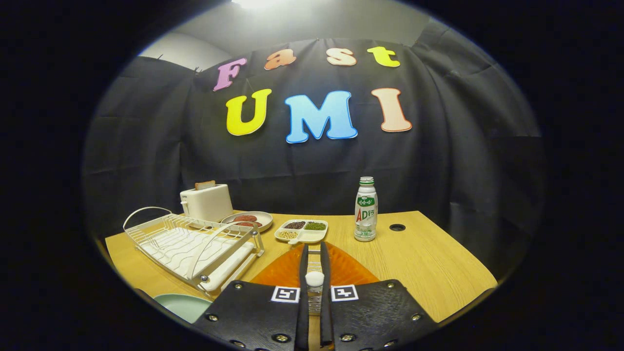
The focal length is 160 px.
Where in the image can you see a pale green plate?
(183, 306)

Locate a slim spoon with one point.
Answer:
(314, 279)

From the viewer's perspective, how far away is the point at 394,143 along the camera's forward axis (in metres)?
0.680

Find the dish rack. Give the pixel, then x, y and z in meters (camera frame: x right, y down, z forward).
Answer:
(192,246), at (-0.351, 0.210, 0.315)

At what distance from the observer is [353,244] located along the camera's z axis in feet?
1.282

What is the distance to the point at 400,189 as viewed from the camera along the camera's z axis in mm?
689

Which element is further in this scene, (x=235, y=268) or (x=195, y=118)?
(x=195, y=118)

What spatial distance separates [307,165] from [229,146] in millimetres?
474

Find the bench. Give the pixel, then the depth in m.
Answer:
(429,258), 0.247 m

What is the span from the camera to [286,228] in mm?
487

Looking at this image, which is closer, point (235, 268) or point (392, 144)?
point (235, 268)

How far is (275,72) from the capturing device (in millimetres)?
721

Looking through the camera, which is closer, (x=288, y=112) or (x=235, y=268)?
(x=235, y=268)

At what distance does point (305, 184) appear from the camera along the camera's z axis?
766 millimetres

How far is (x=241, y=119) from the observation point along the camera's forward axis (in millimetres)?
771

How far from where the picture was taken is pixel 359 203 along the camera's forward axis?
39.4 centimetres

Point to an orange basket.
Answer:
(341, 265)

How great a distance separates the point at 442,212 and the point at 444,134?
460mm

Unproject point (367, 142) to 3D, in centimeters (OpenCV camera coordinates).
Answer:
(24.3, -21.2, 70.5)

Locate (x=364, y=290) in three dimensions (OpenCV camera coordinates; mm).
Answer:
(25, 65, 62)

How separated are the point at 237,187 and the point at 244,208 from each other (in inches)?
5.47

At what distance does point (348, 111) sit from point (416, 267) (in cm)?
75.6

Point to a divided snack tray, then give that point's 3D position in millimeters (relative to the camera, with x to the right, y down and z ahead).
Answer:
[301, 231], at (-46, 173, 466)
